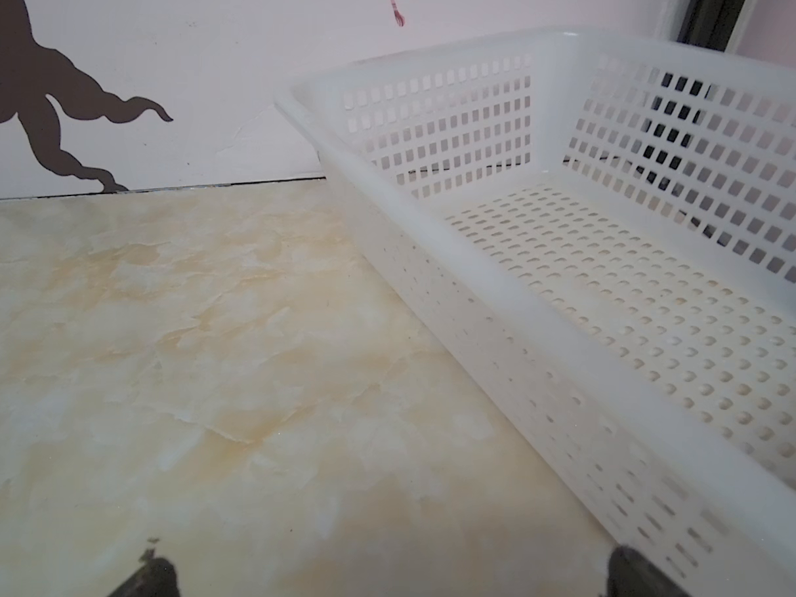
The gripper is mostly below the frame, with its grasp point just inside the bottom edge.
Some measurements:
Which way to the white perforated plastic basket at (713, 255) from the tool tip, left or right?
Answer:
right
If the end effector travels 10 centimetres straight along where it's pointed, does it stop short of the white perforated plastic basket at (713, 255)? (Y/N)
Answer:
Y
